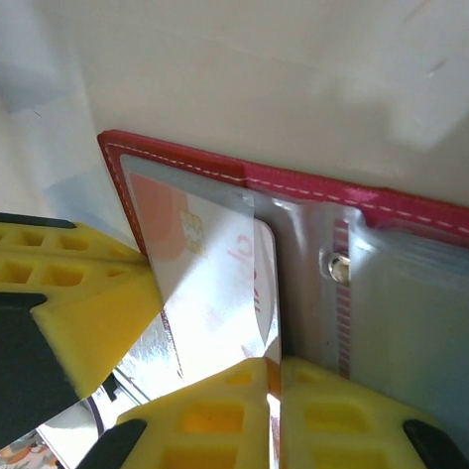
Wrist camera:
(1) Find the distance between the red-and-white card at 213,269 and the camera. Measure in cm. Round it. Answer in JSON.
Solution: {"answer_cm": 10}
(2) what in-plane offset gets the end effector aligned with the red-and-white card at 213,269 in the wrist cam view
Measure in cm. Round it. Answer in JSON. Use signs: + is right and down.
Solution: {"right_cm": -2, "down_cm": -2}
